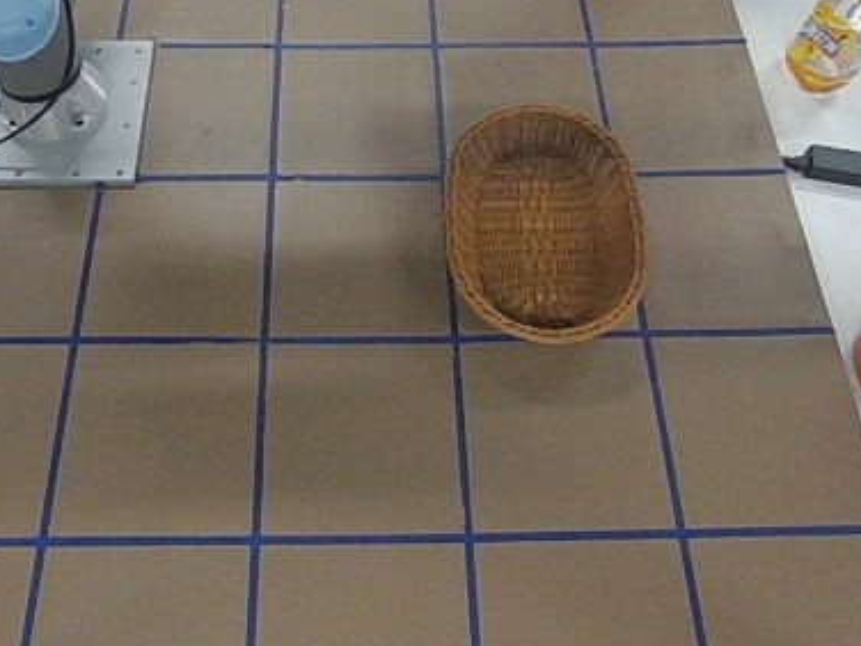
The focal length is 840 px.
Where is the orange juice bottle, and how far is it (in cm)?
(841, 35), 126.0 cm
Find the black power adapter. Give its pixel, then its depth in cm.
(843, 166), 125.4 cm
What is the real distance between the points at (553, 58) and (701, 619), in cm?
78.1
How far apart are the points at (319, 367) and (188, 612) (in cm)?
30.9
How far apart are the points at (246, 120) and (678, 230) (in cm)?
62.5
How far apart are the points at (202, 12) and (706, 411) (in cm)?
92.7
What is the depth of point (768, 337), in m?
1.058
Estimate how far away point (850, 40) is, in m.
1.260
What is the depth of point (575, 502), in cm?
96.3
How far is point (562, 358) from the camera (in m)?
1.047
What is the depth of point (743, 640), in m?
0.890
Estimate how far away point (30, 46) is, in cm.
103.8
